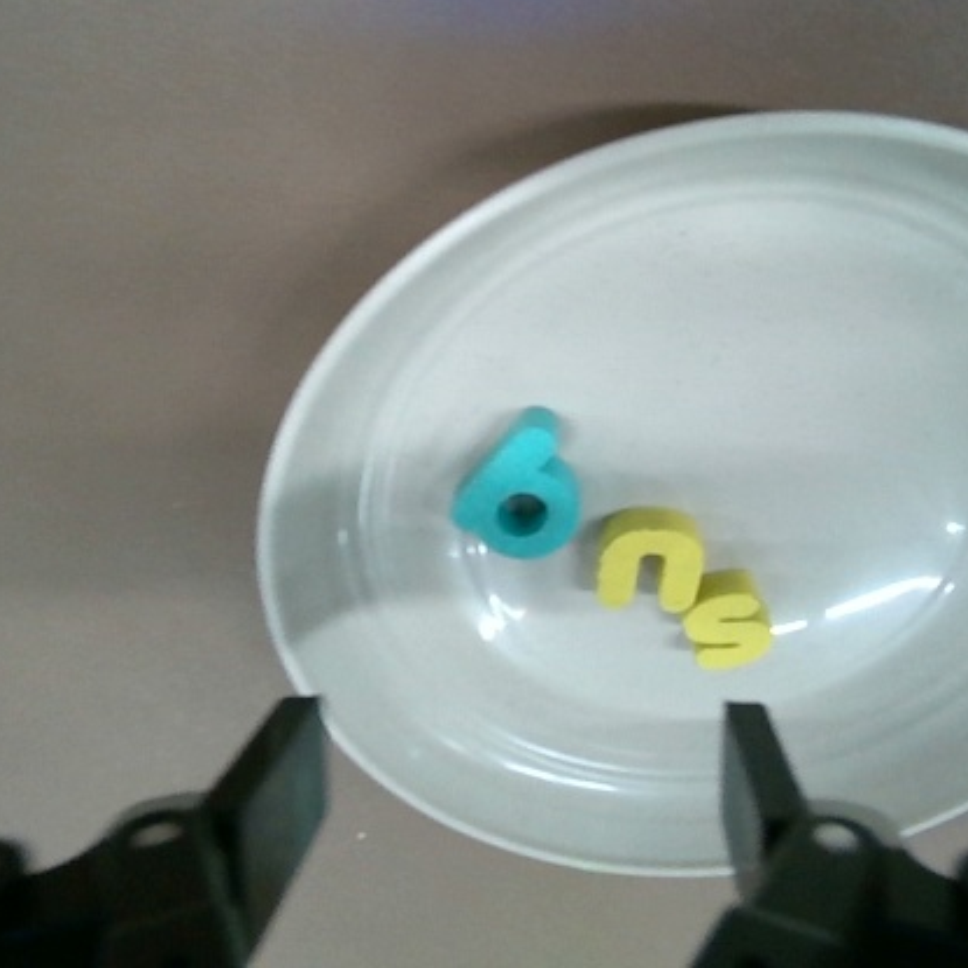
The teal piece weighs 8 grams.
<question>How far should the end effector advance along its axis to be level with the beige plate at pixel [887, 388]? Use a full sentence.</question>
<answer>Projected onto the approach axis, the distance from the fingertips to the beige plate at pixel [887, 388] comes to 3.2 cm.</answer>
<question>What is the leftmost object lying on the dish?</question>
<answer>It is a teal foam-like character that looks like a 6 or a letter b.</answer>
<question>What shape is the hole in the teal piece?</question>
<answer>The hole is round.</answer>
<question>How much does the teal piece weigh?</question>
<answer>8 grams.</answer>
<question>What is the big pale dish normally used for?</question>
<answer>Serving or holding food.</answer>
